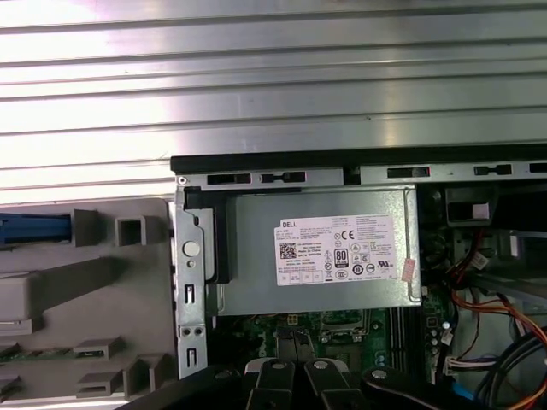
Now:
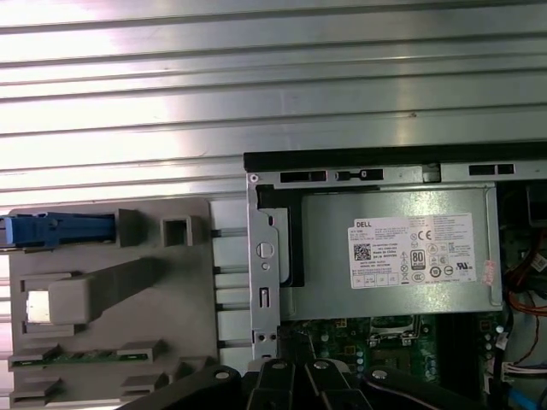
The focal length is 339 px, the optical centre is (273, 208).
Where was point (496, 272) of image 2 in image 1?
[415, 270]
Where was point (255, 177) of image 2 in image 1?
[183, 179]
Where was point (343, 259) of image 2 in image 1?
[269, 257]
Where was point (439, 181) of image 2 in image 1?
[359, 183]
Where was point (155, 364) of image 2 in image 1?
[111, 361]
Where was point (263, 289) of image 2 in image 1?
[189, 286]
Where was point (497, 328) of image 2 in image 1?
[444, 324]
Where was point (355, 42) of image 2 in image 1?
[311, 47]
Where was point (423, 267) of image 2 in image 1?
[346, 265]
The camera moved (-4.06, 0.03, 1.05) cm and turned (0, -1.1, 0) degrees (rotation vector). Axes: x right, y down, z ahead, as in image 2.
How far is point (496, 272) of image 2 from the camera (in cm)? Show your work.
Match in image 1: (415, 270)
Lens distortion: small
Without the rotation = (415, 270) rotated by (0, 1.1, 0) degrees = (423, 271)
Disparity in x = 423 − 496 = -73 px
Pixels from centre = 423 − 273 = 150 px
Depth = (focal length × move right − pixels from centre × move ahead) / disparity = (339 × (-4.06) − 150 × 1.05) / (-73) = (-1376.34 − 157.5) / (-73) = -1533.84 / (-73) = 21.0 cm
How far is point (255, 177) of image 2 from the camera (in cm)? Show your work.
Match in image 1: (183, 179)
Lens distortion: small
Without the rotation = (183, 179) rotated by (0, 1.1, 0) degrees = (190, 179)
Disparity in x = 190 − 255 = -65 px
Pixels from centre = 190 − 273 = -83 px
Depth = (focal length × move right − pixels from centre × move ahead) / disparity = (339 × (-4.06) − (-83) × 1.05) / (-65) = (-1376.34 − (-87.15)) / (-65) = -1289.19 / (-65) = 19.8 cm
